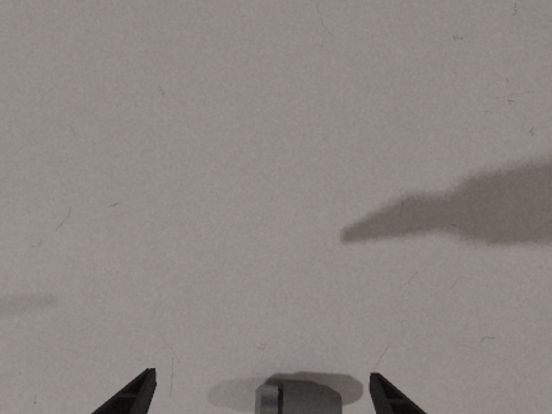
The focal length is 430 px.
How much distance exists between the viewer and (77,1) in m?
0.19

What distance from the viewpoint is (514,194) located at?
0.21 m

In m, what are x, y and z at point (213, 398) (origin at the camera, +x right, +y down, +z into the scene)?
(-0.035, 0.105, 0.235)

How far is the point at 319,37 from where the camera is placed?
194 millimetres

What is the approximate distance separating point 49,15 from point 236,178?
10.9 cm

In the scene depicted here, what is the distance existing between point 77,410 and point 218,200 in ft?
0.48

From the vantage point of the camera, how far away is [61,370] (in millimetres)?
230

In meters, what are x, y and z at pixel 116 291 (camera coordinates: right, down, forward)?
(-0.083, 0.044, 0.220)

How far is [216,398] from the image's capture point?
0.772 feet

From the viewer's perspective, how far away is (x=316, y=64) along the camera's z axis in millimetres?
196

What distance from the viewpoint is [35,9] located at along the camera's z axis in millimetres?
188

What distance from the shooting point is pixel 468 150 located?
0.677ft

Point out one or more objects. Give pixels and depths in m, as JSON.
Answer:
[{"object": "plug", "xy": [298, 405], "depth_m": 0.215}]
